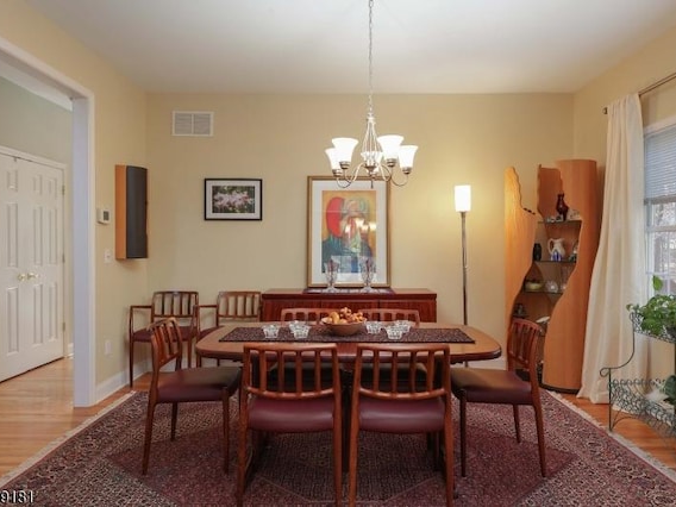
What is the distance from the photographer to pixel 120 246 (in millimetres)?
4105

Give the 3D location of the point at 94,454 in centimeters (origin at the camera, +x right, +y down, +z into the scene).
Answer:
(-142, 117, 279)

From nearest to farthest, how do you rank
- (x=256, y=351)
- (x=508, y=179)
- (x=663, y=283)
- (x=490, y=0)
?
(x=256, y=351) → (x=490, y=0) → (x=663, y=283) → (x=508, y=179)

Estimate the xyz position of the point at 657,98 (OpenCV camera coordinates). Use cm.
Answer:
(232, -113, 336)

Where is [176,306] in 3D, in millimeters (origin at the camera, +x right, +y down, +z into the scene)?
(-1543, 507, 4561)

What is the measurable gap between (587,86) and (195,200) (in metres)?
3.85

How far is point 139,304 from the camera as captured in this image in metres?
4.54

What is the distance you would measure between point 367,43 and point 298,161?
1.43 metres

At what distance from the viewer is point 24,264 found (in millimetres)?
4577

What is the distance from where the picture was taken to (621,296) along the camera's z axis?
3.44 metres

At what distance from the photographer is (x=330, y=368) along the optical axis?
9.49 feet

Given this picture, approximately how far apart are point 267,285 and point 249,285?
18 centimetres

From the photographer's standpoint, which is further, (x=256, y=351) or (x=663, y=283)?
(x=663, y=283)

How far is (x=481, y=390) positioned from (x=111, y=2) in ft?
10.5

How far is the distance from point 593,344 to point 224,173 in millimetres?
3604

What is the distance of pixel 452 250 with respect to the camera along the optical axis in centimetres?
456

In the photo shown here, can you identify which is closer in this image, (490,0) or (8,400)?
(490,0)

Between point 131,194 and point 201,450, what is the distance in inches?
95.2

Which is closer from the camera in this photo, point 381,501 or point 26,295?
point 381,501

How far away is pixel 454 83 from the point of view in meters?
4.30

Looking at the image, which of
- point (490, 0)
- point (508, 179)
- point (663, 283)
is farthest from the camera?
point (508, 179)

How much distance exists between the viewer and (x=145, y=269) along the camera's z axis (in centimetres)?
464

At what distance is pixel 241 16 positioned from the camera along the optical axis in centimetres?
310
